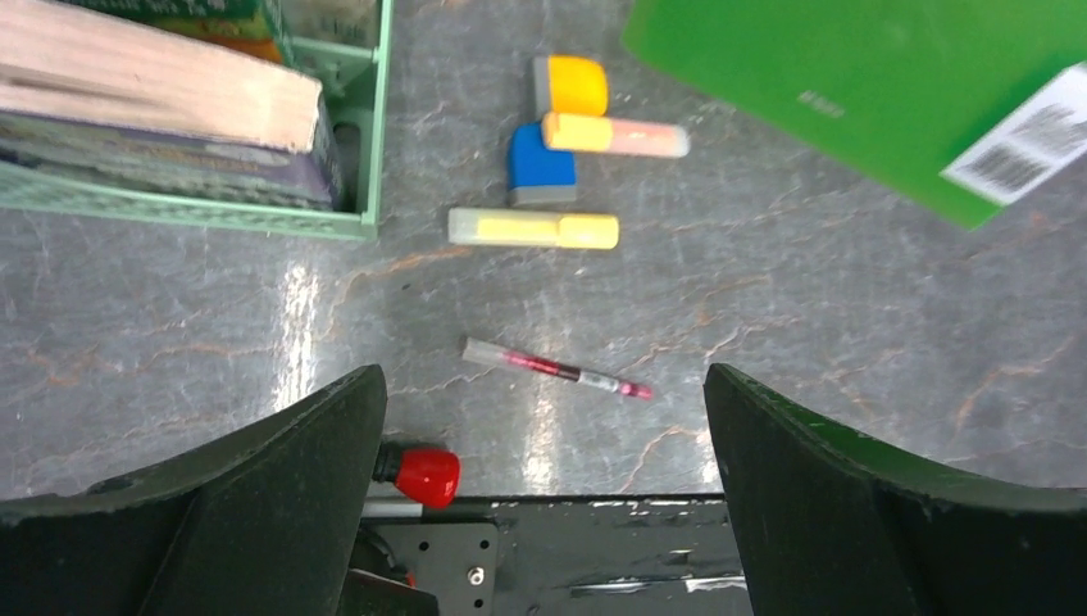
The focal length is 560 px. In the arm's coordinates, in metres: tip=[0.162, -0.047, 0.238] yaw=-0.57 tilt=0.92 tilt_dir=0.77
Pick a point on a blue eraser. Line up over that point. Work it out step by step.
Blue eraser: at (541, 167)
Where the gripper would land: (447, 340)
Gap right in the image ≈ 0.059 m
Gap up in the image ≈ 0.114 m
Image right, in the arm's axes = (cos(yaw), sin(yaw)) = (cos(-0.57), sin(-0.57)) = (0.842, -0.540)
Image up, in the arm's axes = (-sin(yaw), cos(yaw)) = (0.540, 0.842)
Move = gap right × image right + gap up × image up = 0.059 × (0.842, -0.540) + 0.114 × (0.540, 0.842) = (0.111, 0.064) m
Target = tip + move = (0.162, -0.047) + (0.111, 0.064) = (0.273, 0.017) m
Length of the move = √(0.111² + 0.064²) = 0.128 m
Lined up before the move (within 0.02 m)? 0.128 ≥ 0.02, so no
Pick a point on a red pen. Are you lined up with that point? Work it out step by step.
Red pen: at (485, 353)
Where the gripper would land: (447, 340)
Gap right in the image ≈ 0.024 m
Gap up in the image ≈ -0.008 m
Image right, in the arm's axes = (cos(yaw), sin(yaw)) = (cos(-0.57), sin(-0.57)) = (0.842, -0.540)
Image up, in the arm's axes = (-sin(yaw), cos(yaw)) = (0.540, 0.842)
Move = gap right × image right + gap up × image up = 0.024 × (0.842, -0.540) + (-0.008) × (0.540, 0.842) = (0.016, -0.020) m
Target = tip + move = (0.162, -0.047) + (0.016, -0.020) = (0.178, -0.067) m
Length of the move = √(0.016² + (-0.020)²) = 0.026 m
Lined up (within 0.02 m)? 0.026 ≥ 0.02, so no
